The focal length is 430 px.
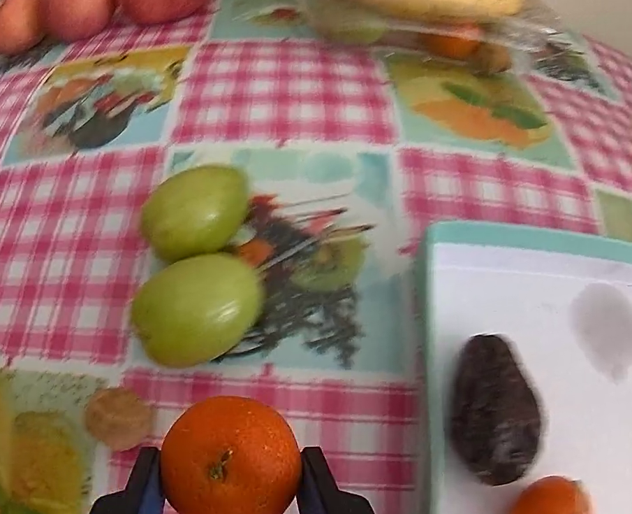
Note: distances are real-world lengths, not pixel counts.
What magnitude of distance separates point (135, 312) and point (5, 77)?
30.6 centimetres

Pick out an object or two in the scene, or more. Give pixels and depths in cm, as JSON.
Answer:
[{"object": "orange", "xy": [230, 475], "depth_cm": 8.7}, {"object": "tray", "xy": [578, 261], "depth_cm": 18.5}]

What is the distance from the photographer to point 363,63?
272mm

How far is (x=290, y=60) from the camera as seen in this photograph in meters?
0.27

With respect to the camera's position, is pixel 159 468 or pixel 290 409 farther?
pixel 290 409

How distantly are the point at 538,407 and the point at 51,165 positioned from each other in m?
0.28

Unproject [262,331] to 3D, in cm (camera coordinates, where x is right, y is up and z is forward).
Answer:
(-2.2, -3.0, 17.3)

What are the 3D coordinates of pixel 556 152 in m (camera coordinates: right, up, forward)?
(0.153, 0.073, 0.236)

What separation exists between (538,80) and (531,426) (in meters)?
0.28

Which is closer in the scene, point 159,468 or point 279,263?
point 159,468

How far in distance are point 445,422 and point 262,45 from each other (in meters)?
0.27

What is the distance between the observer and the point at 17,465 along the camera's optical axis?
134 millimetres

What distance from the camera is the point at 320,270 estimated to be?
18.9cm

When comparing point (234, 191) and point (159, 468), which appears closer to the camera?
point (159, 468)

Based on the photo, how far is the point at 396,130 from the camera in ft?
0.76

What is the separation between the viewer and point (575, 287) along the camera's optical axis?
0.19 metres

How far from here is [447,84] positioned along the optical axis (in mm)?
263

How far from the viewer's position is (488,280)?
0.19m
